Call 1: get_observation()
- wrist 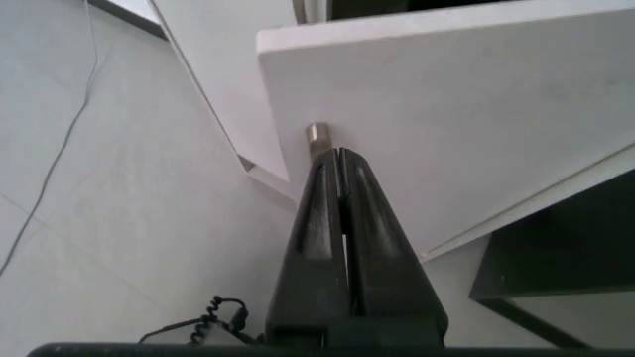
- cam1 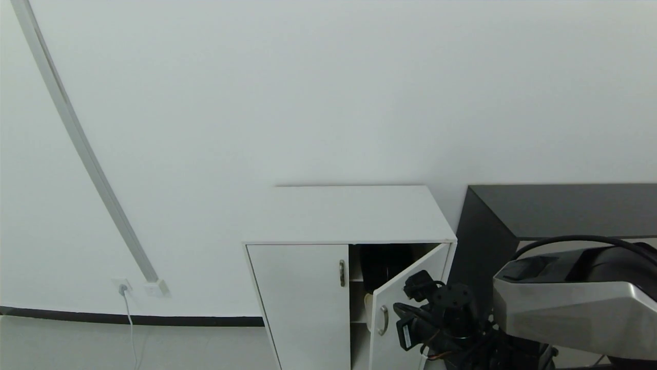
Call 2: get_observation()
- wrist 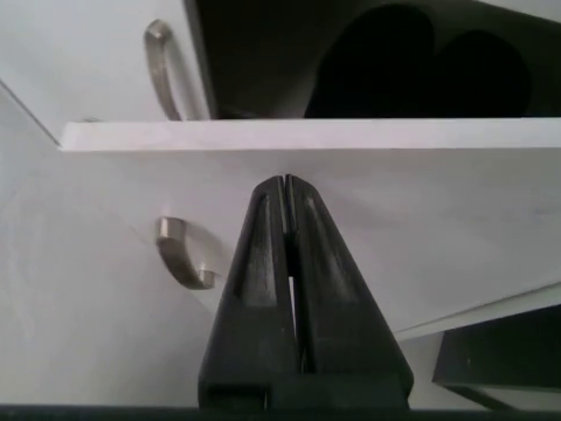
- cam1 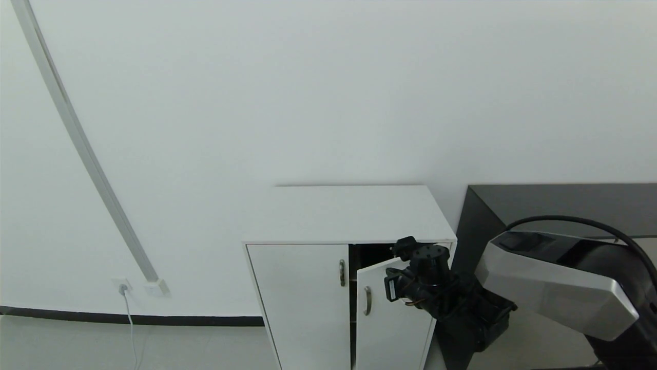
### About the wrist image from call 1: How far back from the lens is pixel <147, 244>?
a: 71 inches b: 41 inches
b: 41 inches

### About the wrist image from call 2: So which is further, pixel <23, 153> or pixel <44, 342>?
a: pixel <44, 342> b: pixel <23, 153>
b: pixel <23, 153>

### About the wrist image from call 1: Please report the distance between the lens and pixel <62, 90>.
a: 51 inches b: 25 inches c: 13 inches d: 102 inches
a: 51 inches

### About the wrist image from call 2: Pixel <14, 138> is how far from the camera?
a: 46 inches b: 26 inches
a: 46 inches

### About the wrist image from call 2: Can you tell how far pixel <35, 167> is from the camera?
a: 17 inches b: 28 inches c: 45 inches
c: 45 inches

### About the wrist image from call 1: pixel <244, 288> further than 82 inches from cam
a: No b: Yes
a: No

